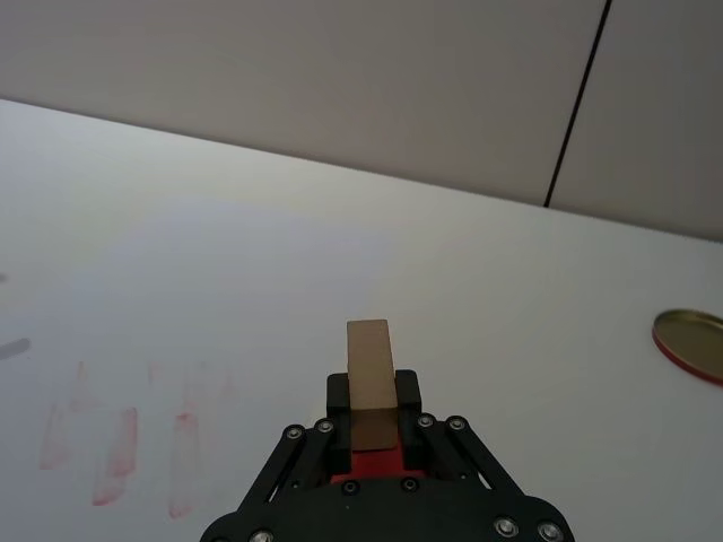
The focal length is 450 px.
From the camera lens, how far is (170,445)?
0.688ft

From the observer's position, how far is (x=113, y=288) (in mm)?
303

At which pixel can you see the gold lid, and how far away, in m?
(690, 346), 0.285 m

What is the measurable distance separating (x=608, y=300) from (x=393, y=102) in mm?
279

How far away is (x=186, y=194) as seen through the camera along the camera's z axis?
416mm

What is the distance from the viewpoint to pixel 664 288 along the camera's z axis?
0.338m

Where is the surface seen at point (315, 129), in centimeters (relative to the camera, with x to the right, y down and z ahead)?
(-5.4, -16.0, 49.9)

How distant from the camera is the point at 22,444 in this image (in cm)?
20.5

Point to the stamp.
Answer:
(372, 367)

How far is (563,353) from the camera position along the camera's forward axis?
27.8 centimetres

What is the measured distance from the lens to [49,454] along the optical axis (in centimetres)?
20.2

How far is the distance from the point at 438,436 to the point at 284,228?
0.268 meters

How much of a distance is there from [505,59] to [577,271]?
0.207 metres

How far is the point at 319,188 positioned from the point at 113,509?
0.324m

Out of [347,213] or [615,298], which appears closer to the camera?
[615,298]

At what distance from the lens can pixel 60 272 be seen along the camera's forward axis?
314mm

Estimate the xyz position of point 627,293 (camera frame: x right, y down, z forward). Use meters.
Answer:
(0.198, 0.017, 0.331)

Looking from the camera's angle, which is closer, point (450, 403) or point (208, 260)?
point (450, 403)

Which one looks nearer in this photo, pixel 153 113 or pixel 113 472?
pixel 113 472
